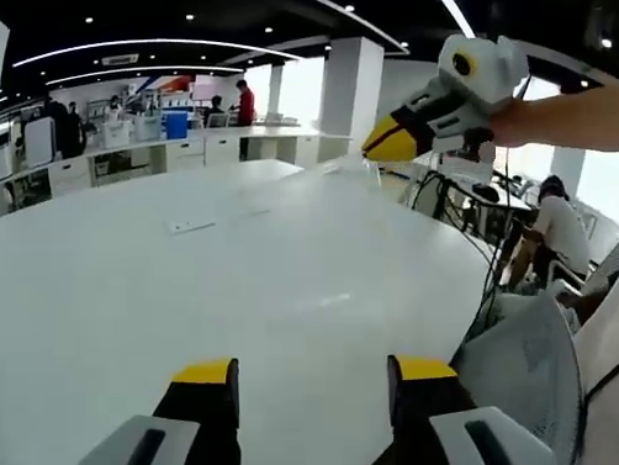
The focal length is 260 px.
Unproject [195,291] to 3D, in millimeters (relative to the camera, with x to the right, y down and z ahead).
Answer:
(-185, 95, 388)

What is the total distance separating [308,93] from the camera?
5100mm

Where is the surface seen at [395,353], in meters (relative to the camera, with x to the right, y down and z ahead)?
(0.118, 0.165, 0.318)

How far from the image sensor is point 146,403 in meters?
0.200

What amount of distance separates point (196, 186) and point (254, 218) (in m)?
0.345

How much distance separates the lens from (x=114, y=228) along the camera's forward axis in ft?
1.735

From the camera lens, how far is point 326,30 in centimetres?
381.5

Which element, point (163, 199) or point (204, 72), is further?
point (204, 72)

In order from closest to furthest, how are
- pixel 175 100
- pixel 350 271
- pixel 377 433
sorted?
pixel 377 433, pixel 350 271, pixel 175 100

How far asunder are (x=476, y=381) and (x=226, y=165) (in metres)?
1.228

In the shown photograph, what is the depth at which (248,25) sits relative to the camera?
3720 mm

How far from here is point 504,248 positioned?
221.8 centimetres

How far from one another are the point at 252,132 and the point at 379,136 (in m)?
3.151

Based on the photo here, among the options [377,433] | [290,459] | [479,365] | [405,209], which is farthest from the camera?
[405,209]

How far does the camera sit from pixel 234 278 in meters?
0.435

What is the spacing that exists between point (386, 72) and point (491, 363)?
5.696m

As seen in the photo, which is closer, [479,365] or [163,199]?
[479,365]

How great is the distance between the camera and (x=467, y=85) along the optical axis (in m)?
0.191

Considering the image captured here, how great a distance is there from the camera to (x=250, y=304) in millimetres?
383

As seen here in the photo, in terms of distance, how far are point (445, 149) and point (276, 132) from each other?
3211 millimetres

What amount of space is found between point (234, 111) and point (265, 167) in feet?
12.388

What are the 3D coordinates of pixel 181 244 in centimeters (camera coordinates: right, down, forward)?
(-27.2, 2.5, 51.0)

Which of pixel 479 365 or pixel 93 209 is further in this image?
pixel 93 209
